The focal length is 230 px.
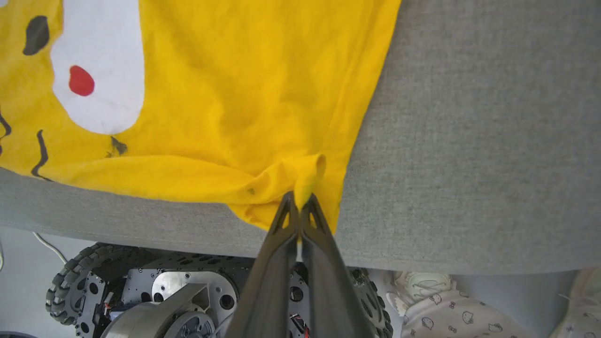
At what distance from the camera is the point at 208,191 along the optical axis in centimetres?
12.9

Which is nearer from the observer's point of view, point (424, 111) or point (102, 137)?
point (424, 111)

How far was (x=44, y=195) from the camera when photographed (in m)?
0.190

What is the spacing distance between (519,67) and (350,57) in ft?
0.272

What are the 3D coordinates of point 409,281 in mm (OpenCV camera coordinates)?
(191, 198, 396)

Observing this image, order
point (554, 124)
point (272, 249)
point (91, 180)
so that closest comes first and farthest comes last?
point (272, 249)
point (554, 124)
point (91, 180)

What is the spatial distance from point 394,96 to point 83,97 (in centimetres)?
19.4

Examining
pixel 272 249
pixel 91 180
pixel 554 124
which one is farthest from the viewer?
pixel 91 180

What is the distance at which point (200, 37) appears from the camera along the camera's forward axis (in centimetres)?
12.0

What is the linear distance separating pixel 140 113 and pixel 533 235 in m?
0.242

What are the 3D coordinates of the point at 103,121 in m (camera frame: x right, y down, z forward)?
(-0.128, -0.030, 0.147)

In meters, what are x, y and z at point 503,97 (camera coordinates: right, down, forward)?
(0.101, -0.035, 0.111)

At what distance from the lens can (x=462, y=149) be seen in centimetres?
11.9

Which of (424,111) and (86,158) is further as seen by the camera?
(86,158)

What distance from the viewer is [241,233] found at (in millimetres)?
163

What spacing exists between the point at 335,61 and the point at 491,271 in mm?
156

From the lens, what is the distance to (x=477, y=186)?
0.123 metres

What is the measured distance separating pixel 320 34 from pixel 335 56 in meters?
0.013

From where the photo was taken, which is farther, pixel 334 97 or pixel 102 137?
pixel 102 137

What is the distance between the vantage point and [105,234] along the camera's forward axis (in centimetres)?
19.4

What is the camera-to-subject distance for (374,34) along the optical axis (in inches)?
4.37

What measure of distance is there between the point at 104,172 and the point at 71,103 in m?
0.056

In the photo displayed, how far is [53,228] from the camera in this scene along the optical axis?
205 millimetres
